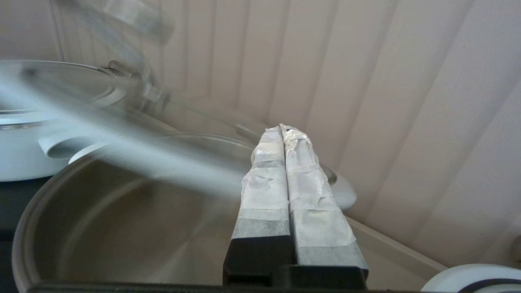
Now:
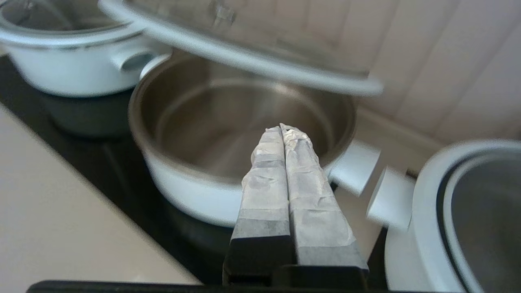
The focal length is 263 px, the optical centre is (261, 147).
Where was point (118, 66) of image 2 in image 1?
[44, 151]
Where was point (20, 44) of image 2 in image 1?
out of view
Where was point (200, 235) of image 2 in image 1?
out of view
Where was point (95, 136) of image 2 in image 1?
out of view
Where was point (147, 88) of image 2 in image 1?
[62, 185]
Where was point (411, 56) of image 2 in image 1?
[378, 157]
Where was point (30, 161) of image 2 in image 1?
out of view
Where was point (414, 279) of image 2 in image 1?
out of view
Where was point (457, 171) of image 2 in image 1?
out of view
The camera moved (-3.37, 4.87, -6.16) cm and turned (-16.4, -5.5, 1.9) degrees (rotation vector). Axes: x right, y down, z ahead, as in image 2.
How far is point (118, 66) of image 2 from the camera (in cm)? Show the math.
In image 1: (44, 151)
Lens distortion: small
Corrected for the turn = (44, 151) rotated by (16.4, 5.5, -1.9) degrees = (76, 83)
Shift in x = 76 - 118 = -42 px
Pixels from centre = 76 - 261 = -185 px
Depth = (focal length · move right - pixels from centre · move ahead) / shift = (263 · (-3.37) - (-185) · (-6.16)) / (-42) = (-886.31 - 1139.6) / (-42) = -2025.91 / (-42) = 48.2 cm
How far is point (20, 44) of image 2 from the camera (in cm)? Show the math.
In image 1: out of view, so can't triangulate
Depth by eye ≈ 45.3 cm
